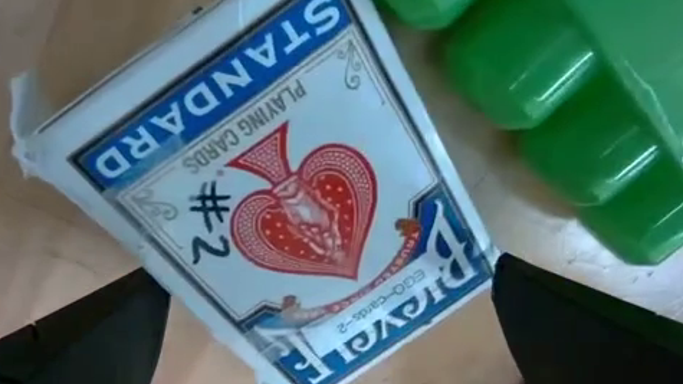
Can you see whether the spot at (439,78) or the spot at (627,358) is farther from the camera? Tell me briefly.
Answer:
I'd go with the spot at (439,78).
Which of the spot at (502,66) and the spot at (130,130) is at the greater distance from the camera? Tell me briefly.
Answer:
It would be the spot at (502,66).
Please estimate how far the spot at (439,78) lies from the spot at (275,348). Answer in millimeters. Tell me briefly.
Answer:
My estimate is 79 mm.
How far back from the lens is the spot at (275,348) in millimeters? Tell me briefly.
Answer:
Maybe 108 mm.
